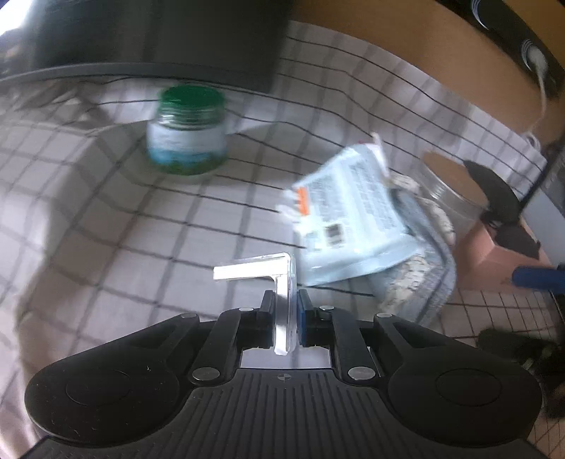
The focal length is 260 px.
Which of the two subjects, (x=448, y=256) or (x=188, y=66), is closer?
(x=448, y=256)

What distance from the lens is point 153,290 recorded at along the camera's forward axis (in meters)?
0.16

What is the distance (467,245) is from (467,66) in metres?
0.32

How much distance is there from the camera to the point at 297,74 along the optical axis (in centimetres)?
30.4

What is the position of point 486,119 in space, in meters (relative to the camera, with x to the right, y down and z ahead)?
(0.355, -0.203, 0.330)

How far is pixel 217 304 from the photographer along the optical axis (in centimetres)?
16.9

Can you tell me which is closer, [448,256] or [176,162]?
[448,256]

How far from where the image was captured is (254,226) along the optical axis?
0.754 feet

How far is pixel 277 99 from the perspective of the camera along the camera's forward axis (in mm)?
310

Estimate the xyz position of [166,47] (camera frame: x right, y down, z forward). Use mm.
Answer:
(-118, -189, 197)

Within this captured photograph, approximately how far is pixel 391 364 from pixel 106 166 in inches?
10.14

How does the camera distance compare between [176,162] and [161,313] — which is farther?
[176,162]

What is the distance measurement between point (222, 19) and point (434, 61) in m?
0.33

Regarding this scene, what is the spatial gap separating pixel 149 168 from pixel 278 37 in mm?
181

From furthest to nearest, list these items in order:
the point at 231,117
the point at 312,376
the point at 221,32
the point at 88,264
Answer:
1. the point at 231,117
2. the point at 221,32
3. the point at 88,264
4. the point at 312,376

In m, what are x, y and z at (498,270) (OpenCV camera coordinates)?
(0.235, 0.039, 0.218)

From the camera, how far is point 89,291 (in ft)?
0.47

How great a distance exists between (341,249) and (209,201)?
5.02 inches

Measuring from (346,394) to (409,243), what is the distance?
0.463 ft

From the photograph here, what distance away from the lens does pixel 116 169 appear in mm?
210

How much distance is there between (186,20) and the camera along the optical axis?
0.18 metres

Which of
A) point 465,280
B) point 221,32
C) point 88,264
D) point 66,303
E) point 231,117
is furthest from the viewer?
point 231,117

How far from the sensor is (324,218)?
217mm
